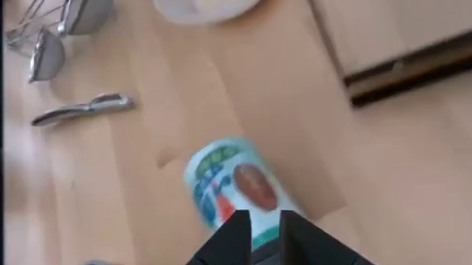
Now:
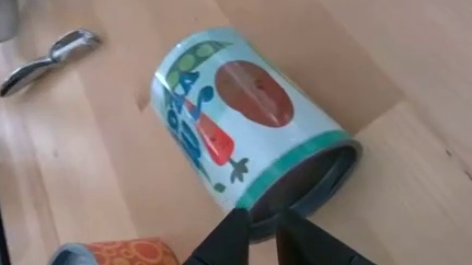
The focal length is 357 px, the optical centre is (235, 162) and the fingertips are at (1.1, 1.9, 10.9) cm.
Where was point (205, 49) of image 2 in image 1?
[228, 151]
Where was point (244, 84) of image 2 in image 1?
[251, 180]
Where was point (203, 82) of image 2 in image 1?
[225, 172]
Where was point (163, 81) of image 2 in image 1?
[197, 164]
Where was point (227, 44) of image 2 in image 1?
[242, 150]
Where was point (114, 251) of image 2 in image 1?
out of view
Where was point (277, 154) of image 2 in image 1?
[264, 229]
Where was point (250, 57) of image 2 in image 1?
[256, 162]
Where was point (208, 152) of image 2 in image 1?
[221, 218]
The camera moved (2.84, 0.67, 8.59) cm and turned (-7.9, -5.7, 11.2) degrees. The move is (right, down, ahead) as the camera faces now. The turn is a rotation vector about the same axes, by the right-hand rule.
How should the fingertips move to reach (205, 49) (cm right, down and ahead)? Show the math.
Same point in image 1: (228, 151)
Lens distortion: small
With the camera's turn undone = (228, 151) rotated by (7.9, 5.7, -11.2) degrees = (257, 99)
Parallax in x = 257 - 205 = 52 px
Pixels from centre = 257 - 235 = 22 px
Depth = (focal length · move right - pixels from centre · move ahead) / parallax = (357 · 2.84 - 22 · 8.59) / 52 = (1013.88 - 188.98) / 52 = 824.9 / 52 = 15.9 cm
Right of the camera = (x - centre x) · depth / focal length = (205 - 235) · 15.9 / 357 = -1.3 cm
Down from the camera = (y - centre y) · depth / focal length = (49 - 162) · 15.9 / 357 = -5.0 cm
Offset = (right, down, depth) - fingertips = (-1.3, -5.0, 15.9) - (1.1, 1.9, 10.9) = (-2.4, -6.9, 5.0) cm
Is that point where the fingertips would close? no
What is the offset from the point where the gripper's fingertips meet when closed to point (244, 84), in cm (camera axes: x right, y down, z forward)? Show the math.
Same point in image 1: (251, 180)
Lens distortion: small
With the camera's turn undone = (251, 180) rotated by (7.9, 5.7, -11.2) degrees = (285, 124)
Parallax in x = 285 - 244 = 41 px
Pixels from centre = 285 - 235 = 50 px
Depth = (focal length · move right - pixels from centre · move ahead) / parallax = (357 · 2.84 - 50 · 8.59) / 41 = (1013.88 - 429.5) / 41 = 584.38 / 41 = 14.3 cm
Right of the camera = (x - centre x) · depth / focal length = (244 - 235) · 14.3 / 357 = 0.4 cm
Down from the camera = (y - centre y) · depth / focal length = (84 - 162) · 14.3 / 357 = -3.1 cm
Offset = (right, down, depth) - fingertips = (0.4, -3.1, 14.3) - (1.1, 1.9, 10.9) = (-0.7, -5.0, 3.4) cm
Is that point where the fingertips would close? no
